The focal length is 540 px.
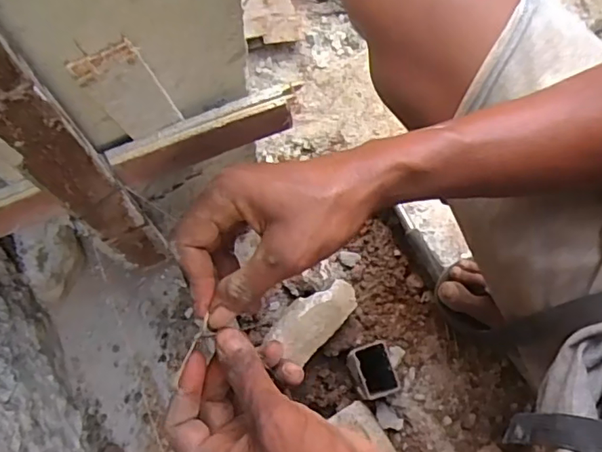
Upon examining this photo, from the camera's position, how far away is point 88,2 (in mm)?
262

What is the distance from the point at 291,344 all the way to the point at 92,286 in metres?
0.252

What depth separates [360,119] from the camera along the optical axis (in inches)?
29.63

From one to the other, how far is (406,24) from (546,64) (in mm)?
108

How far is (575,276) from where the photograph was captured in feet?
1.370

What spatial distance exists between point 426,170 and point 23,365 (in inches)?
16.77

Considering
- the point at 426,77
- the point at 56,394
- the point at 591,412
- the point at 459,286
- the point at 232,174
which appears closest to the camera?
the point at 232,174

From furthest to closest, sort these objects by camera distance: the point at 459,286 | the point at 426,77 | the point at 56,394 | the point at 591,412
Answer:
the point at 459,286 → the point at 56,394 → the point at 426,77 → the point at 591,412

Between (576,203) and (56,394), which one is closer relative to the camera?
(576,203)

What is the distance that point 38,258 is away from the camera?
570 mm

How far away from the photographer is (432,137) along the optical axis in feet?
1.126

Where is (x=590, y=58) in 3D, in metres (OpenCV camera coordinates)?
(0.213, -0.123, 0.399)

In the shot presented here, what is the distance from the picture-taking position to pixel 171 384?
64.2cm

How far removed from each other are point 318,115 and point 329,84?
51 mm

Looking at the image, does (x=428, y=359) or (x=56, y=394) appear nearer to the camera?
(x=56, y=394)

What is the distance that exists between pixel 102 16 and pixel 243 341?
20.1 cm

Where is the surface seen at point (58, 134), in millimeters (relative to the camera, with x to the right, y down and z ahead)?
(-123, -46, 276)

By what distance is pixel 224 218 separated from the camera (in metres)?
0.328

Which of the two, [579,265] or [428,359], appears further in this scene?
[428,359]

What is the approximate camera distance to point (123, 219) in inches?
16.00

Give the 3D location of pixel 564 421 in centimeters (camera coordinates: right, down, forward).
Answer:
(18.6, 13.8, 38.4)

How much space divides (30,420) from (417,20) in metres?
0.478

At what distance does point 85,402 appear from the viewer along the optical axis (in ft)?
2.043
